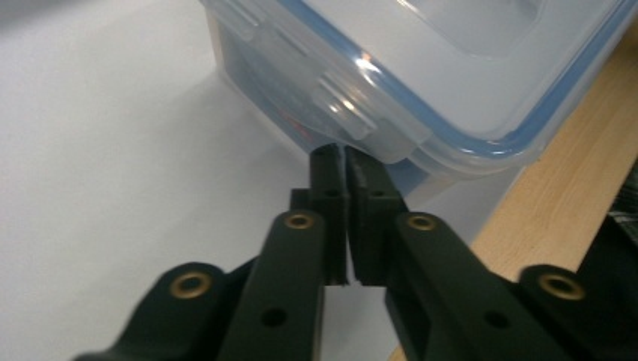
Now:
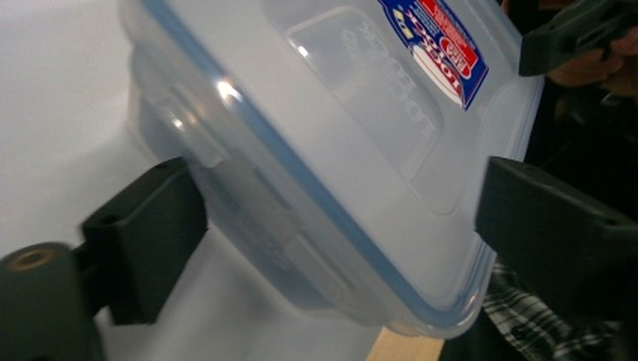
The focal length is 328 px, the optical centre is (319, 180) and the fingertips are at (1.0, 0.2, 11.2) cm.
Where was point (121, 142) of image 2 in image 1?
[213, 80]
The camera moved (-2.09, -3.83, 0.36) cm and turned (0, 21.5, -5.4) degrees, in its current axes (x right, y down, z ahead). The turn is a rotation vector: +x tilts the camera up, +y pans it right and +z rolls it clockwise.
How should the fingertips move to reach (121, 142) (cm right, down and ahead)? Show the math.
Match in image 1: (213, 80)
Lens distortion: small
Corrected for the turn = (213, 80) rotated by (0, -21.5, 5.4) degrees = (63, 39)
Parallax in y = 39 − 142 = -103 px
Pixels from centre = 39 − 180 = -141 px
Depth = (focal length × move down − pixels from centre × move ahead) / parallax = (328 × (-3.83) − (-141) × 0.36) / (-103) = (-1256.24 − (-50.76)) / (-103) = -1205.48 / (-103) = 11.7 cm
Right of the camera = (x − centre x) × depth / focal length = (121 − 319) × 11.7 / 328 = -7.1 cm
Down from the camera = (y − centre y) × depth / focal length = (142 − 180) × 11.7 / 328 = -1.4 cm
Offset = (right, down, depth) − fingertips = (-7.1, -1.4, 11.7) − (1.0, 0.2, 11.2) = (-8.1, -1.6, 0.5) cm
If I closed now, would that point be between the fingertips? no
